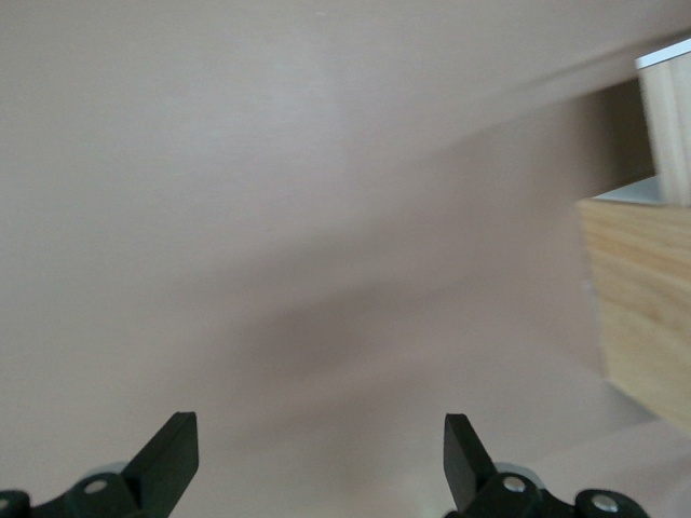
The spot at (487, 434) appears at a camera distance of 22.1 inches.
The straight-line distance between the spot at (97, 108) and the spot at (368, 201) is 11.6 inches.
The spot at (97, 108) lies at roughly 16.5 inches from the camera.
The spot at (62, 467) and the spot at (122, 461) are 2.8 inches apart.
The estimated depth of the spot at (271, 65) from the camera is 16.8 inches.
